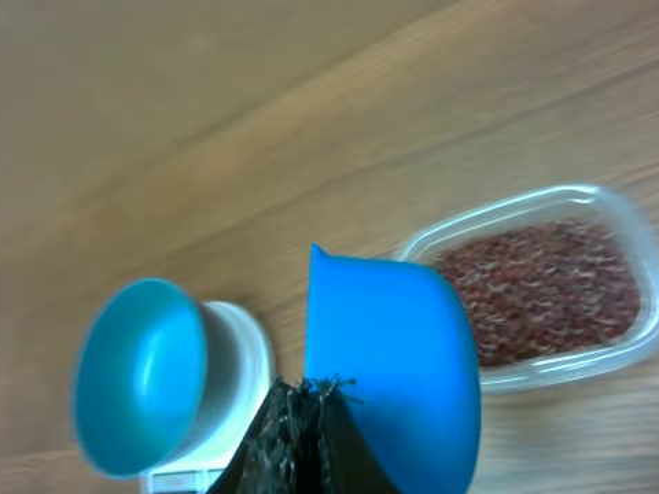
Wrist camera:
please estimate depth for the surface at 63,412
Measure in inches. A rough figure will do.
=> Approximately 22 inches
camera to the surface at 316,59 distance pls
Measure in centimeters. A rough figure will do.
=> Approximately 52 centimeters
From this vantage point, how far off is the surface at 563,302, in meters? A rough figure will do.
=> Approximately 0.30 meters
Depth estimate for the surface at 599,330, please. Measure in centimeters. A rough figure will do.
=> Approximately 29 centimeters
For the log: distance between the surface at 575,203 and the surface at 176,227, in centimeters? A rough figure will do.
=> Approximately 45 centimeters
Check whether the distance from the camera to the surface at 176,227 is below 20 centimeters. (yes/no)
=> No
